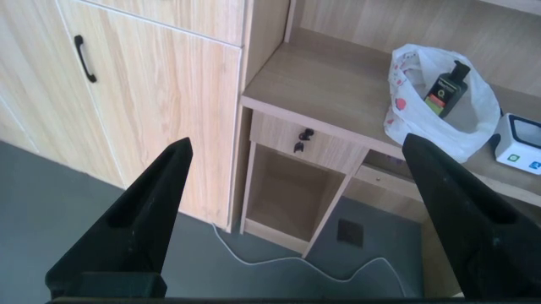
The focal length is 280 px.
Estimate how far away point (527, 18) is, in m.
0.656
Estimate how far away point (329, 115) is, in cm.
57.2
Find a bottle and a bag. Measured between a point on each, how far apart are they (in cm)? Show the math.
Bottle: at (450, 88), depth ≈ 57.8 cm
Bag: at (461, 133), depth ≈ 47.0 cm
Gap in the image plane ≈ 11.7 cm
Depth gap = 57.8 - 47.0 = 10.8 cm
Total distance = √(gap in the image plane² + depth gap²) = √(11.7² + 10.8²) = 15.9 cm
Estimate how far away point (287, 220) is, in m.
0.953
